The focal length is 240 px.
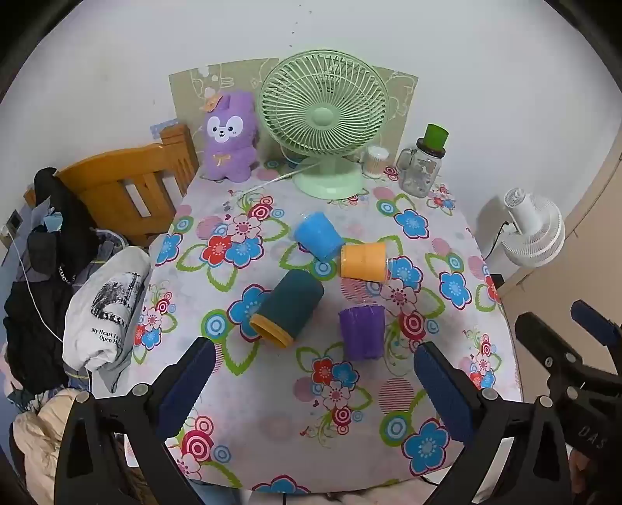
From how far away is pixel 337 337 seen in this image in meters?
0.36

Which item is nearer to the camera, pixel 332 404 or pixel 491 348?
pixel 332 404

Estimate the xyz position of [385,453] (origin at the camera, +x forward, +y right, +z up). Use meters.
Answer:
(0.261, 0.106, -0.266)

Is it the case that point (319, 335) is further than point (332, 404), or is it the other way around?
point (319, 335)

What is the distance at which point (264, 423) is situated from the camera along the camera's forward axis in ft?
0.93

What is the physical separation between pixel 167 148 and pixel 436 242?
71.3cm

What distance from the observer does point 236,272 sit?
0.41 m

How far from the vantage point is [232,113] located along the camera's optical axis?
1.434 ft

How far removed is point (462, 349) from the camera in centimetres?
35.0

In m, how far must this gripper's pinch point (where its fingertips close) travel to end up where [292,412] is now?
0.23

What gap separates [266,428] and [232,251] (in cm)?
31.6

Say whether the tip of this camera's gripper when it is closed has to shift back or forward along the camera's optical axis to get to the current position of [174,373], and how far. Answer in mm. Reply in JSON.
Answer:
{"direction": "back", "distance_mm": 54}

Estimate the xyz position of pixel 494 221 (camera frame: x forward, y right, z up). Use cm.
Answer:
(82.1, 80.6, 21.9)

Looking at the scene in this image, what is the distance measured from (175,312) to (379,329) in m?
0.33

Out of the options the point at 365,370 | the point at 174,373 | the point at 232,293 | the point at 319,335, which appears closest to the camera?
the point at 174,373

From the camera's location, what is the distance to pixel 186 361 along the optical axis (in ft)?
0.28

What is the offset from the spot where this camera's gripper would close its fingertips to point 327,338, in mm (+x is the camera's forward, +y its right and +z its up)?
(228, 23, -70)

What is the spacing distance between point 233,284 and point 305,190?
27.7 centimetres

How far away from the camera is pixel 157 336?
33.4cm

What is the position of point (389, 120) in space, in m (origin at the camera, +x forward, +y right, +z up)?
(0.514, 0.201, 0.396)

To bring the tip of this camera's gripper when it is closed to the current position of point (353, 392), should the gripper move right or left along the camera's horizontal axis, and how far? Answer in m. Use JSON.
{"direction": "right", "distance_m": 0.059}

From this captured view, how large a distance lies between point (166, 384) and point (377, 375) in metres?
0.32

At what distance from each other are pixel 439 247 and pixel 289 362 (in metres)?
0.39

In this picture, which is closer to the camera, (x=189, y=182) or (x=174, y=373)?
(x=174, y=373)

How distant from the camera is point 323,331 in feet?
1.19

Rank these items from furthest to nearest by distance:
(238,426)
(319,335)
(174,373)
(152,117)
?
(152,117) > (319,335) > (238,426) > (174,373)

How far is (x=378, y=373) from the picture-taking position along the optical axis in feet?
1.08
